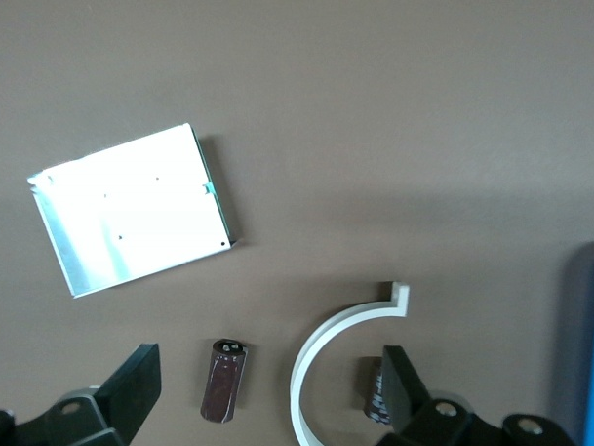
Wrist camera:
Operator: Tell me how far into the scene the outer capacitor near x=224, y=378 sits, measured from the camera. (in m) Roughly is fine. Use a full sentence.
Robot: The outer capacitor near x=224, y=378 lies at roughly 0.31 m from the camera.
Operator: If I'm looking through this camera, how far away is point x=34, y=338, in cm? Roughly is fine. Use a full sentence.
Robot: Point x=34, y=338 sits 33 cm from the camera.
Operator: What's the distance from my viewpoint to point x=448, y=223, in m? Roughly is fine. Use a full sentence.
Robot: The estimated depth of point x=448, y=223 from the camera is 0.33 m.
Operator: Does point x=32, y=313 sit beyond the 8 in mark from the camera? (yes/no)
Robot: yes
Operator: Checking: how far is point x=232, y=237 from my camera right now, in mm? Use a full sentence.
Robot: In this image, the depth of point x=232, y=237 is roughly 326 mm.
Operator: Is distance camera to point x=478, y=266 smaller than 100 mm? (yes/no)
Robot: no
